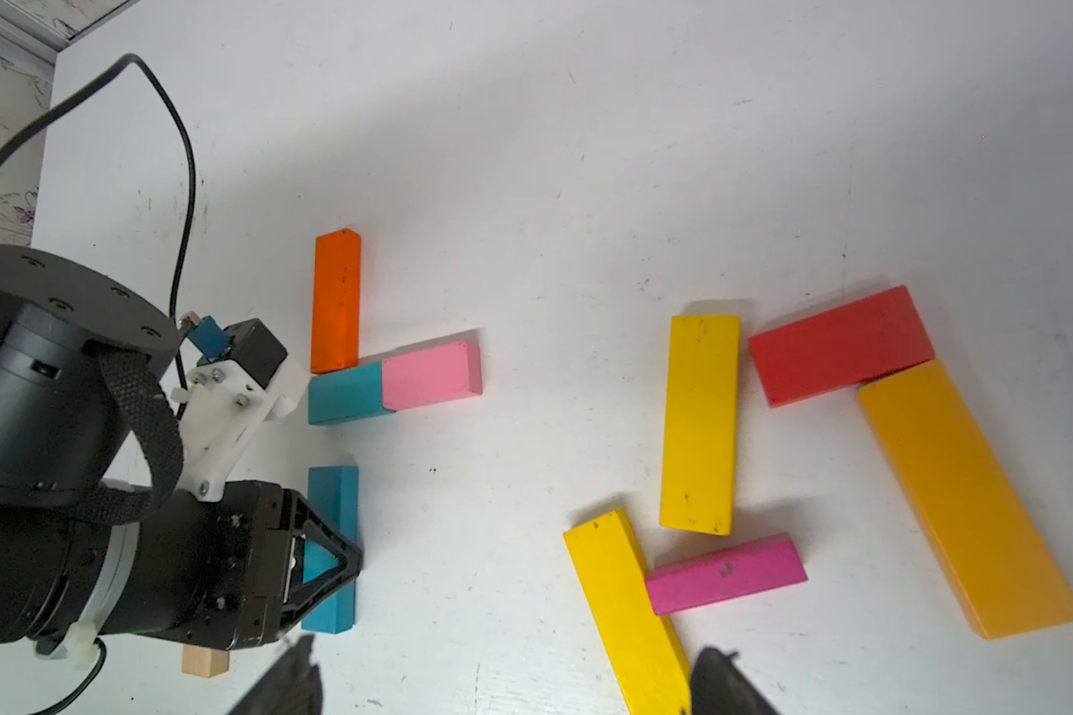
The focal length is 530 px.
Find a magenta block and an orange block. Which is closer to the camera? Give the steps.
Magenta block: at (725, 571), depth ≈ 21.0 cm
Orange block: at (336, 298), depth ≈ 34.3 cm
Compare the depths: 21.0 < 34.3
Answer: magenta block
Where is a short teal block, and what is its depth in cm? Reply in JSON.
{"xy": [346, 394], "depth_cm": 32.4}
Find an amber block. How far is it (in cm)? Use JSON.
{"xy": [964, 498], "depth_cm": 19.2}
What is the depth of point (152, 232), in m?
0.469
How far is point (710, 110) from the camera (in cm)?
27.1
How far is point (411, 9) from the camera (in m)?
0.374
